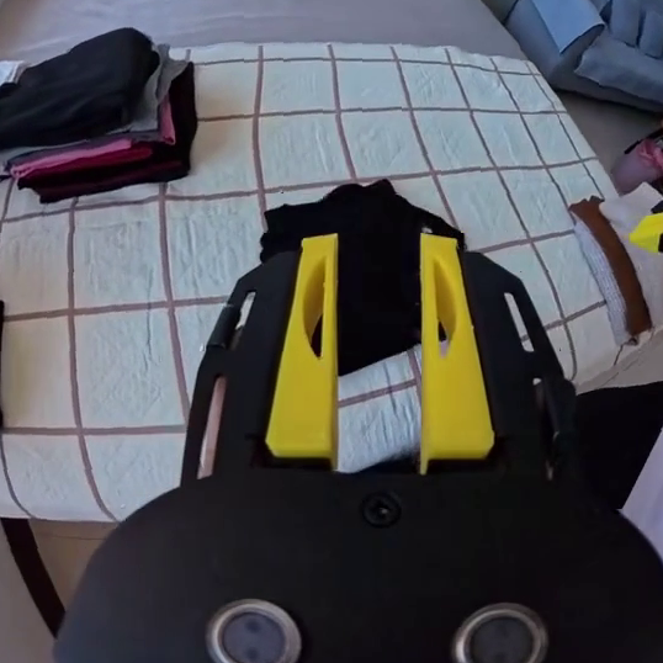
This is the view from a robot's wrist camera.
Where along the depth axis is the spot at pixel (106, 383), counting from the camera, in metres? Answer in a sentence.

Seen from the camera, the spot at pixel (106, 383) lies at a depth of 0.462 metres.

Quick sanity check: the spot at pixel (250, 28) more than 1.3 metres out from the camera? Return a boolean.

false

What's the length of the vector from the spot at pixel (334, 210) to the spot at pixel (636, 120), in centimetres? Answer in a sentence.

As the crow flies, the spot at pixel (334, 210) to the spot at pixel (636, 120) is 310.0 centimetres.

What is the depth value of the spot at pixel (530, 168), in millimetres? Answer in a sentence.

Seen from the camera, the spot at pixel (530, 168) lies at a depth of 670 millimetres.

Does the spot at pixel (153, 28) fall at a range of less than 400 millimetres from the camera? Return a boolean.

false

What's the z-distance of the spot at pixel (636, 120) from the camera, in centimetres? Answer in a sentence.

The camera sees the spot at pixel (636, 120) at a depth of 173.7 centimetres.

